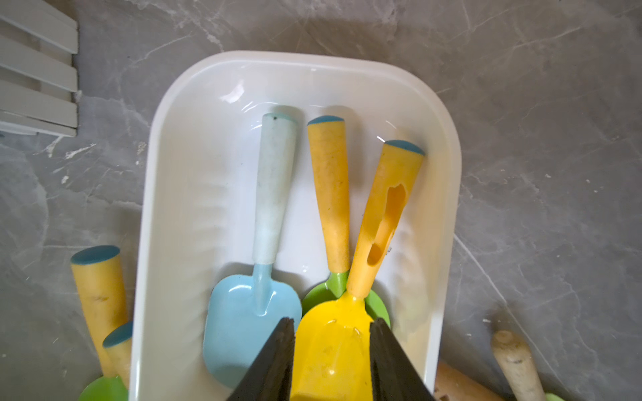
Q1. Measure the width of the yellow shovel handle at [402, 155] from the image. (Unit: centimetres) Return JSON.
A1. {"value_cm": 2.2}

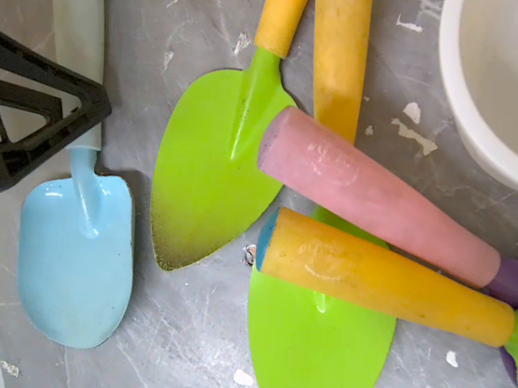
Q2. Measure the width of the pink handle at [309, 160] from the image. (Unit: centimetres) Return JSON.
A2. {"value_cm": 2.2}

